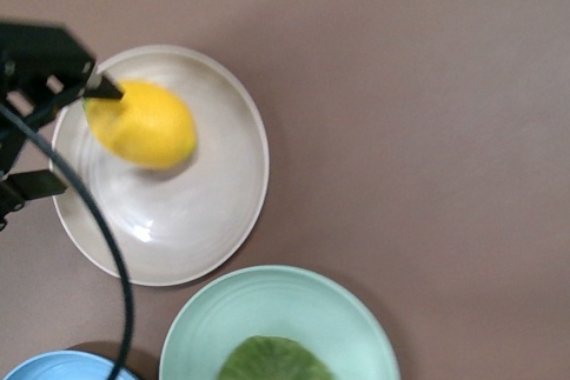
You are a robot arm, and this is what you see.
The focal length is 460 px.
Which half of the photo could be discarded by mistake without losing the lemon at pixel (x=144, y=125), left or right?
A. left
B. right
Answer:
B
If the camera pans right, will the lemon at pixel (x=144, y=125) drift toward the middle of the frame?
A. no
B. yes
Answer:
A
